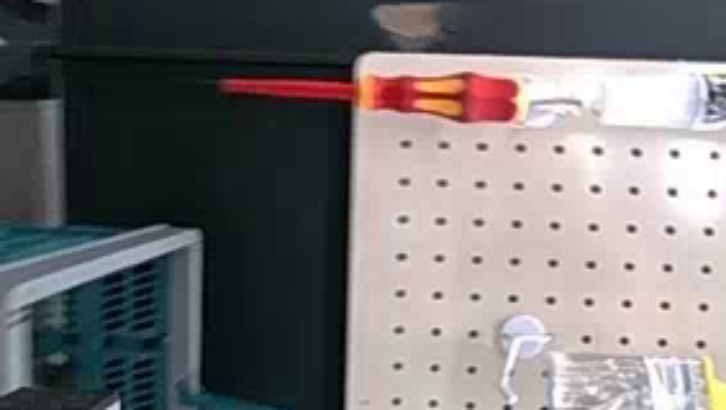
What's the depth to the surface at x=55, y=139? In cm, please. I'd estimate 48.5cm.
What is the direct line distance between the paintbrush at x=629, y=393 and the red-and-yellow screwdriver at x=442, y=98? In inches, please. Around 7.8in, point to point.
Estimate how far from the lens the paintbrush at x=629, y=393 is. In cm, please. It's about 30.3cm away.
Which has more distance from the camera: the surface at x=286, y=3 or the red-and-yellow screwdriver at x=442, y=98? The surface at x=286, y=3 is farther.
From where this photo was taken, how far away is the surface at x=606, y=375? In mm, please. 308mm or so.
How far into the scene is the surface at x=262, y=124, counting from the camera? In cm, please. Depth: 46.7cm.
